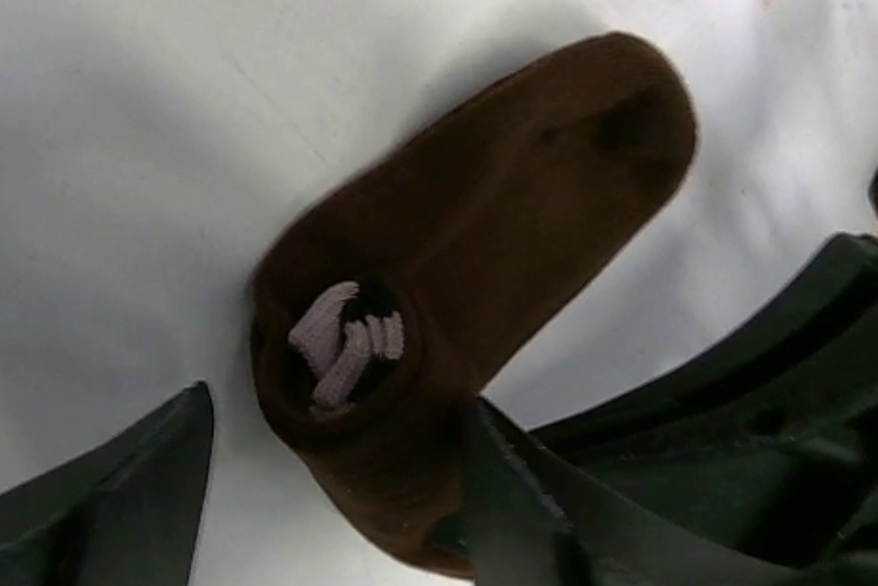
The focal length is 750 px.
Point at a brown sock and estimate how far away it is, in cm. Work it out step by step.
Location: (439, 256)
Endpoints: (326, 492), (564, 47)
Size in pixels = √((564 - 326)² + (492 - 47)²) = 505 px
Actual size ≈ 11.2 cm
Depth = focal length · actual size / size in pixels = 750 · 11.2 / 505 = 16.6 cm
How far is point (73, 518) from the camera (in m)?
0.083
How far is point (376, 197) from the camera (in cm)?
16.0
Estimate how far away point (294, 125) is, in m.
0.145
